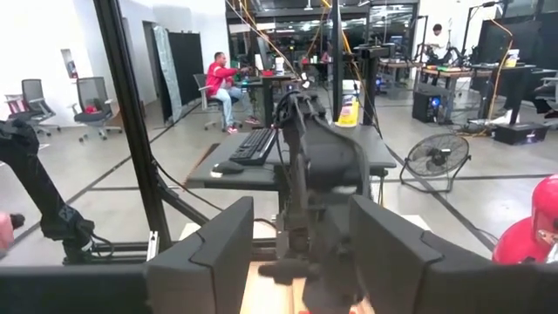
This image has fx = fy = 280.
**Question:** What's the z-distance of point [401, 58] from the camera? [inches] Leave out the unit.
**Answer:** 226.2

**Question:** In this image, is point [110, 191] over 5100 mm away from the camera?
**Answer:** No

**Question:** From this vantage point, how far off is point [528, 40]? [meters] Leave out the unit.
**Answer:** 3.577

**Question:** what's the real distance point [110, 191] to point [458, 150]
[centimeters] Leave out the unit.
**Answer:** 347.0

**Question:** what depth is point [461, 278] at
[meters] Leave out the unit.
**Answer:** 0.051

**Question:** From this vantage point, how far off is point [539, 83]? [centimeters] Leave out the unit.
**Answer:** 376.1

